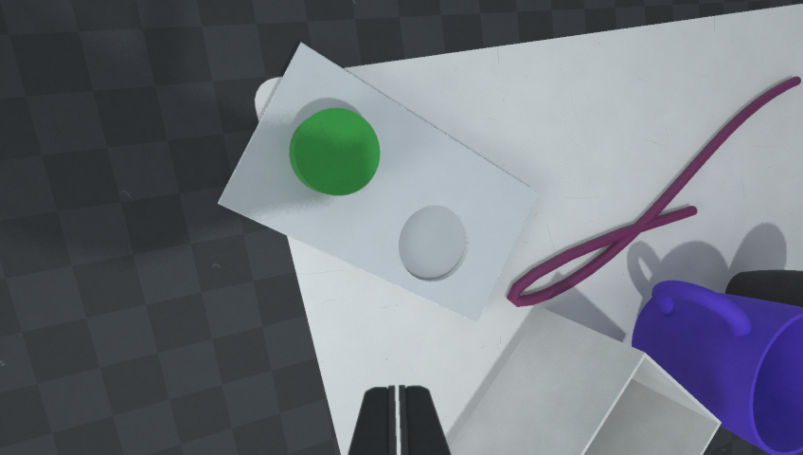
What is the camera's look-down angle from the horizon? approx. 68 deg
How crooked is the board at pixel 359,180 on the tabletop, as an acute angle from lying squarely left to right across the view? approx. 28 deg
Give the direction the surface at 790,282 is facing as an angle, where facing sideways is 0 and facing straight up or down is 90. approx. 5 deg
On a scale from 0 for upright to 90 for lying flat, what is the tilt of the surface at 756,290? approx. 11 deg
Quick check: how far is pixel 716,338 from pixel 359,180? approx. 220 millimeters
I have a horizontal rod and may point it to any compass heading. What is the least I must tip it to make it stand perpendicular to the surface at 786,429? approx. 3 deg
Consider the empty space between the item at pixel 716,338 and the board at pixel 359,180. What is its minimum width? approx. 94 millimeters
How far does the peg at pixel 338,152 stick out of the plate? approx. 19 millimeters
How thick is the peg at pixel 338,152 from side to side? approx. 38 millimeters
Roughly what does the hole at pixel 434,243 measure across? approx. 41 millimeters
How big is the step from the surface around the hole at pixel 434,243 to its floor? approx. 4 millimeters
